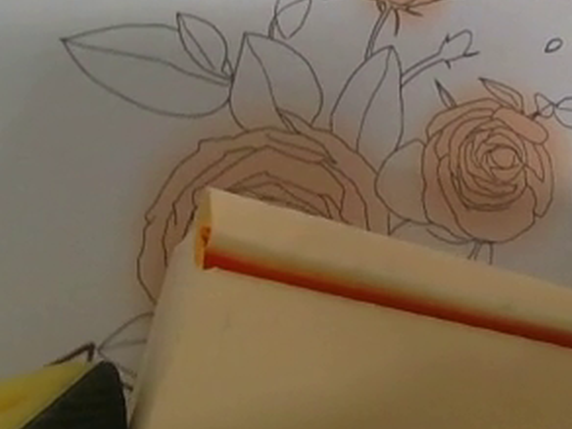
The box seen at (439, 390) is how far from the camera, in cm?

approx. 8.5 cm

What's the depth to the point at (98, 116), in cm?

approx. 12.2 cm

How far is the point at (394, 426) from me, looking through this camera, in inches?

approx. 3.3 in

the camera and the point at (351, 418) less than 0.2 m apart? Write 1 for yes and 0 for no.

1

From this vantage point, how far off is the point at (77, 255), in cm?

approx. 12.0 cm

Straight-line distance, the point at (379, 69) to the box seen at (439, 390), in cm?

approx. 6.4 cm

